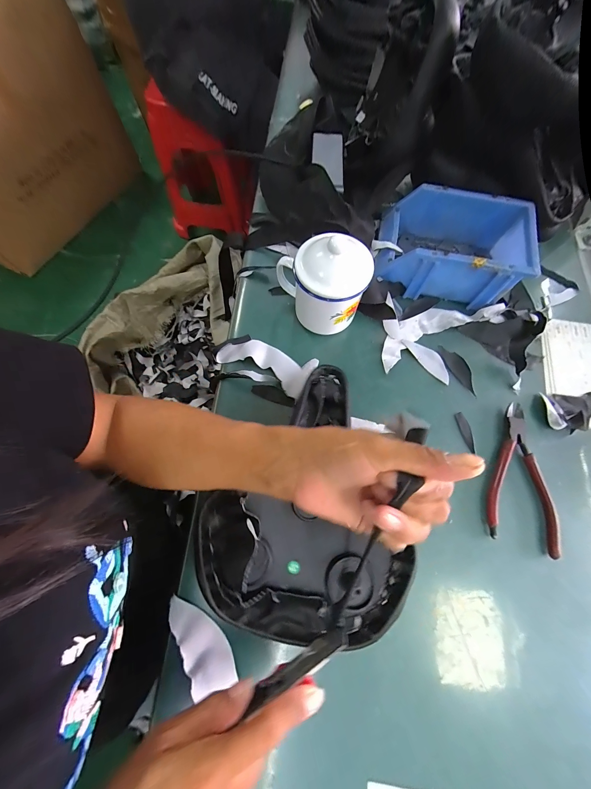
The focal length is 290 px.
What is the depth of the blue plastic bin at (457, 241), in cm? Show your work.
Edge pixels: (374, 261), (540, 261)
Actual span across the line of sight ≈ 21.9 cm
Span in the image = 540 - 374 = 166 px
Distance = focal length * actual span / span in the image = 290 * 21.9 / 166 = 38.3 cm
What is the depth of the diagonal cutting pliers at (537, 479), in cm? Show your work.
Edge pixels: (510, 403), (556, 560)
Actual span across the line of sight ≈ 18.1 cm
Span in the image = sqrt((556 - 510)^2 + (560 - 403)^2) = 164 px
Distance = focal length * actual span / span in the image = 290 * 18.1 / 164 = 32.0 cm
